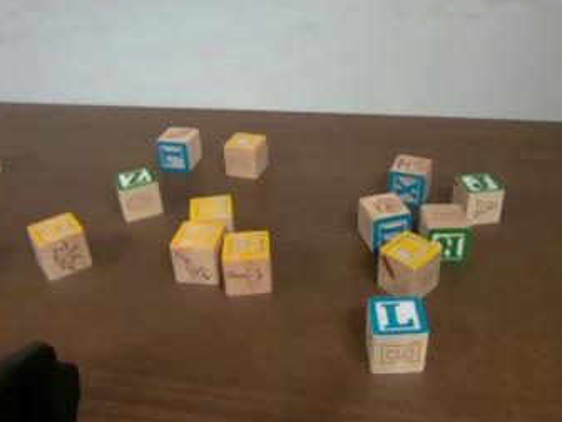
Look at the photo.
Query: How far away from the viewer does the block @ (397,327) sit, in inches?
Result: about 11.6 inches
Query: Width across the block @ (397,327), please. (Unit: inches)
Result: about 1.3 inches
